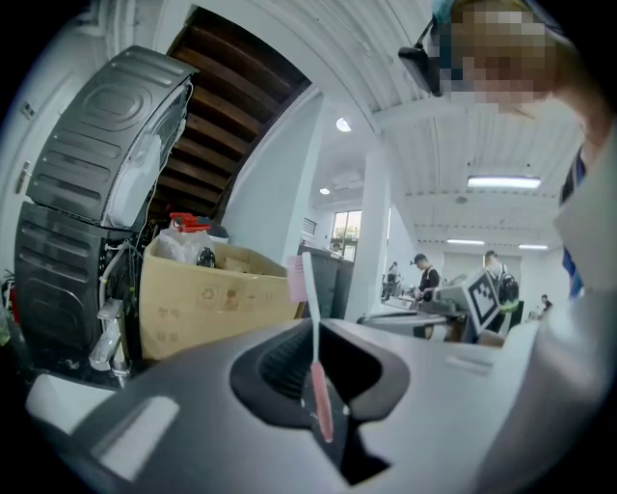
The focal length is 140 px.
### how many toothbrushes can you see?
just one

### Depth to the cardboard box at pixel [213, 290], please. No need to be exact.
0.3 metres.

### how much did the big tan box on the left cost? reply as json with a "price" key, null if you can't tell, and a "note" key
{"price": null, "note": "can't tell the price from the photo"}

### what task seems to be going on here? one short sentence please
a gripper seems to be picking up or holding a toothbrush.

